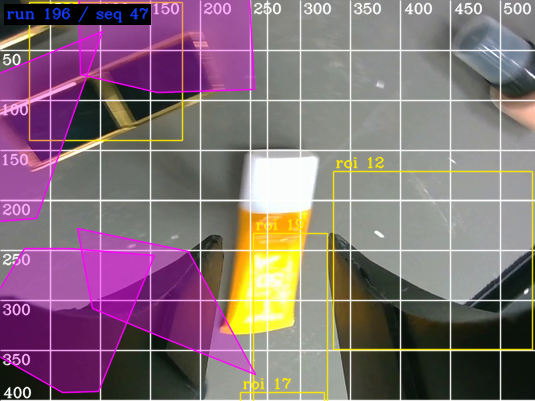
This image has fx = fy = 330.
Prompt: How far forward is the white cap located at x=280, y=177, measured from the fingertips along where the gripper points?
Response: Approx. 1.1 inches

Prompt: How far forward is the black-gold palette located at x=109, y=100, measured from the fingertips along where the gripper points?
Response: Approx. 0.7 inches

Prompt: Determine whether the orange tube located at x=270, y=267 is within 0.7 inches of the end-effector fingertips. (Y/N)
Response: N

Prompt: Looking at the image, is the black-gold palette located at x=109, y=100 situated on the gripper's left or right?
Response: Left

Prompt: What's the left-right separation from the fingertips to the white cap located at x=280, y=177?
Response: Right: 0.1 inches

